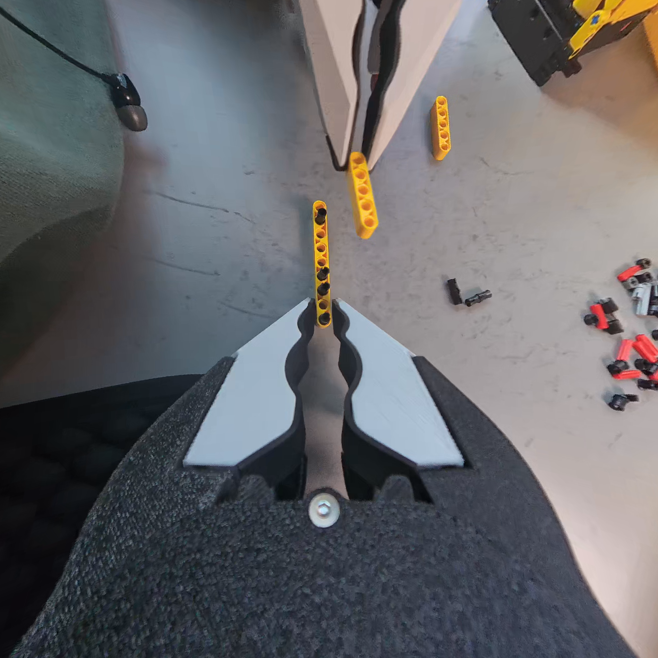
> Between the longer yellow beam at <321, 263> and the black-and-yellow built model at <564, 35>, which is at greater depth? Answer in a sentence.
Of the longer yellow beam at <321, 263> and the black-and-yellow built model at <564, 35>, the one sitting further away is the black-and-yellow built model.
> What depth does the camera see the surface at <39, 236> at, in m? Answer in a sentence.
In this image, the depth of the surface at <39, 236> is roughly 0.120 m.
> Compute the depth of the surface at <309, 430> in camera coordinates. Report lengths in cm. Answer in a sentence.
The estimated depth of the surface at <309, 430> from the camera is 14.6 cm.
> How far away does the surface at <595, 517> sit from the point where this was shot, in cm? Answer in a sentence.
The camera sees the surface at <595, 517> at a depth of 16.4 cm.
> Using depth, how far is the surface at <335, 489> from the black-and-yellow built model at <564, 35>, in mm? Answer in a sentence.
The surface at <335, 489> and the black-and-yellow built model at <564, 35> sit about 314 mm from each other.
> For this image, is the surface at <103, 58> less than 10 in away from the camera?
Yep
